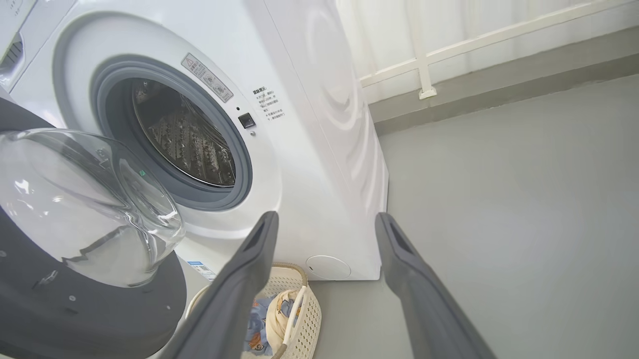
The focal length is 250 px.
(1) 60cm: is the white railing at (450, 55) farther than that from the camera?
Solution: Yes.
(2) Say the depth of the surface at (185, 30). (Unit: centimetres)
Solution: ~30.8cm.
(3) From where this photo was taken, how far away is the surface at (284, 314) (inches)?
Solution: ~20.4in.
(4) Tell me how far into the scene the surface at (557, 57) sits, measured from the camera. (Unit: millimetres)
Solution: ~918mm.
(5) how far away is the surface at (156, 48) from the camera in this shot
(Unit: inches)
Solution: ~13.9in.
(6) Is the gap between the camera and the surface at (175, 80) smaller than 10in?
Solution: No.
